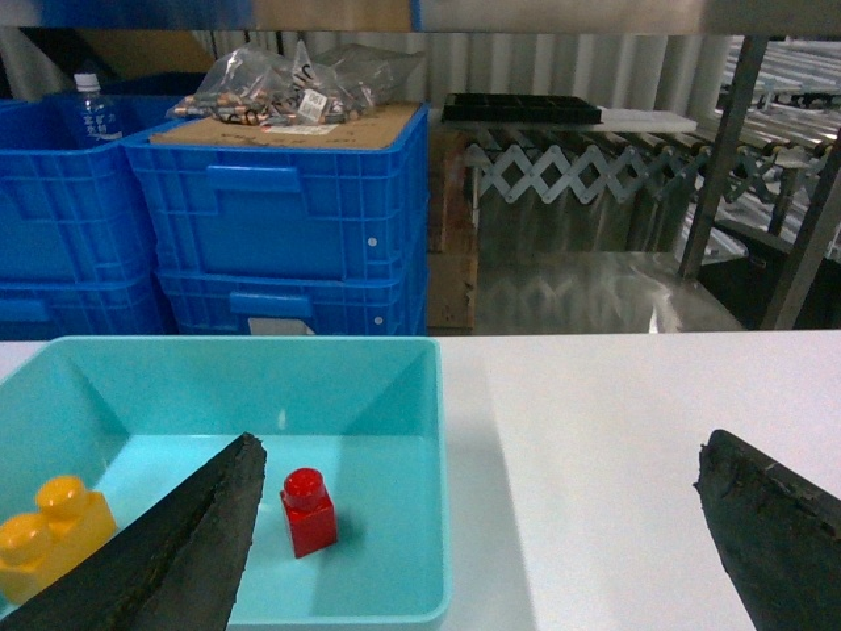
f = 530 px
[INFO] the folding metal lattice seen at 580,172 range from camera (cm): 152
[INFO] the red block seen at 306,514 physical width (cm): 3
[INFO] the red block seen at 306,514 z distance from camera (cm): 35
